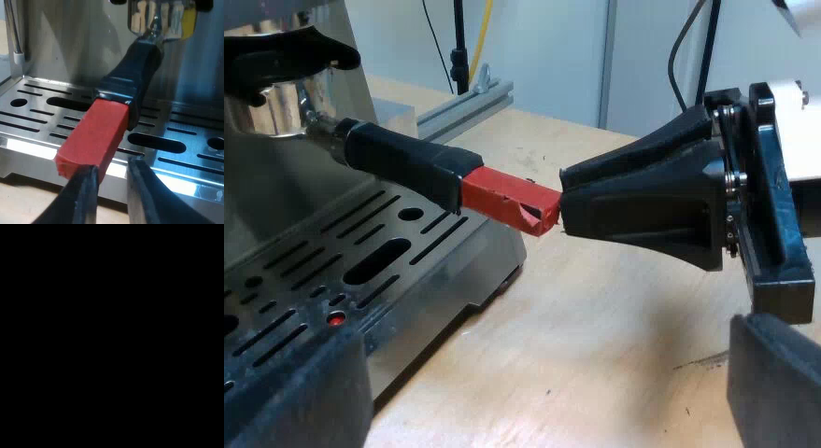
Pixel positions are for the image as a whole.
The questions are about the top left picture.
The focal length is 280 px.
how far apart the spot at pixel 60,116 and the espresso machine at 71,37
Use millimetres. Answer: about 92 mm
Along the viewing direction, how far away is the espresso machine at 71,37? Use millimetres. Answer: about 329 mm
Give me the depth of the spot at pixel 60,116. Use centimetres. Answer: about 31.8 cm
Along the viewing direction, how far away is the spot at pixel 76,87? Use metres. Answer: about 0.362 m
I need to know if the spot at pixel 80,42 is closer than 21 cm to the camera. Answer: no
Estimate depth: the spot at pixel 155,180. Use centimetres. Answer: about 9.3 cm
